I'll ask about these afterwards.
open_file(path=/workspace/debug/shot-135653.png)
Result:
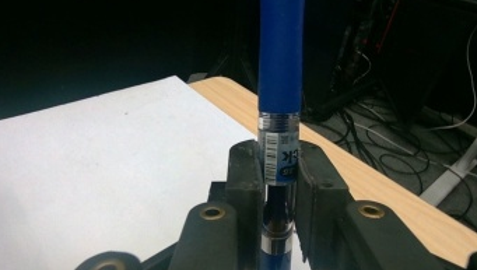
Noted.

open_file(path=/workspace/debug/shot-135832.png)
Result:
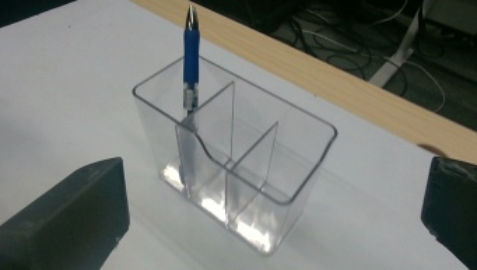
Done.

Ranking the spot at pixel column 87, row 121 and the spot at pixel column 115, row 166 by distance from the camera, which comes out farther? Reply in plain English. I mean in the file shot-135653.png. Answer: Between the spot at pixel column 87, row 121 and the spot at pixel column 115, row 166, the greater distance from the camera belongs to the spot at pixel column 87, row 121.
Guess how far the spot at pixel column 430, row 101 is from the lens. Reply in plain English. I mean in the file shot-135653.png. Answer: The distance from the camera to the spot at pixel column 430, row 101 comes out to 146.9 cm.
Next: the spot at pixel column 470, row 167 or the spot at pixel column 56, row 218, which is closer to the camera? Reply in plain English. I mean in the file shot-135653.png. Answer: Between the spot at pixel column 470, row 167 and the spot at pixel column 56, row 218, the one that comes first in depth is the spot at pixel column 56, row 218.
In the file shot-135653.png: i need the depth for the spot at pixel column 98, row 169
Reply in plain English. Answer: The distance from the camera to the spot at pixel column 98, row 169 is 30.4 cm.
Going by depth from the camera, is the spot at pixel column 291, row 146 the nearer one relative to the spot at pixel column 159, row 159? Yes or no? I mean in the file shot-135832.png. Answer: yes
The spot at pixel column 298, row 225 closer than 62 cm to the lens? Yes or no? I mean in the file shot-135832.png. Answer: yes
